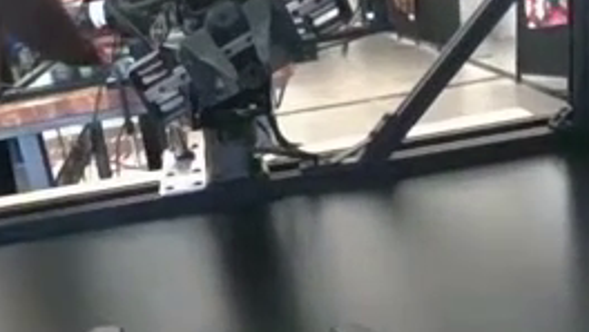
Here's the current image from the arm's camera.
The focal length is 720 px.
distance from camera to the point at (429, 148) - 78 centimetres.
direct distance the point at (259, 141)–the point at (355, 157) - 10 centimetres.
depth of the point at (259, 141) - 77 centimetres.
